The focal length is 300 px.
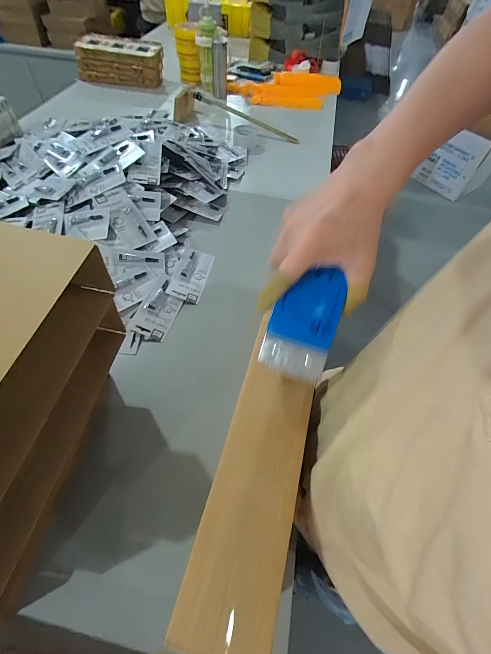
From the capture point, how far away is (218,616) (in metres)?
0.243

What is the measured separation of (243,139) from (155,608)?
4.085ft

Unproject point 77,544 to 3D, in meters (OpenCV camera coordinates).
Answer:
(-0.244, 0.315, 0.428)

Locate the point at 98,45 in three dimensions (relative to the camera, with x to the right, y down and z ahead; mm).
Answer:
(-628, -1206, 1266)

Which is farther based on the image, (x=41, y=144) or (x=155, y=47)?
(x=155, y=47)

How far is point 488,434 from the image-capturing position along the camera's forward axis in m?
0.175

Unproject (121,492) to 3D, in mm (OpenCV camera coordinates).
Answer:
(-196, 262, 467)

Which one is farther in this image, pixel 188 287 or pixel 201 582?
pixel 188 287

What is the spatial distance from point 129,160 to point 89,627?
911mm

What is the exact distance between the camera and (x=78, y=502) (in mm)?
451

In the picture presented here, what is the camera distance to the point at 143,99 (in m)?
1.347

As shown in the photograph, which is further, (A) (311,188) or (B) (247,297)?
(A) (311,188)

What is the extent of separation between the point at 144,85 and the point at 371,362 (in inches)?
63.55

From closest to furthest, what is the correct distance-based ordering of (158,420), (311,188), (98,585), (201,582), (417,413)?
1. (417,413)
2. (201,582)
3. (98,585)
4. (158,420)
5. (311,188)

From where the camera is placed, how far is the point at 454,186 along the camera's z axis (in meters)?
2.161

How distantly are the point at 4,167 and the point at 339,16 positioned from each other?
5.855ft

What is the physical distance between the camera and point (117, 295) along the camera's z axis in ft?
2.062

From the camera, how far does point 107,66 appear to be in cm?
127.8

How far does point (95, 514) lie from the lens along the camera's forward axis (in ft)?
1.469

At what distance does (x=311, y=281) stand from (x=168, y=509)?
0.418 meters

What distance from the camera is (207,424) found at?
0.551 m

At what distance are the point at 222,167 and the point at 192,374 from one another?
704mm

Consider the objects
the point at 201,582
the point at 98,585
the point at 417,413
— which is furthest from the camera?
the point at 98,585
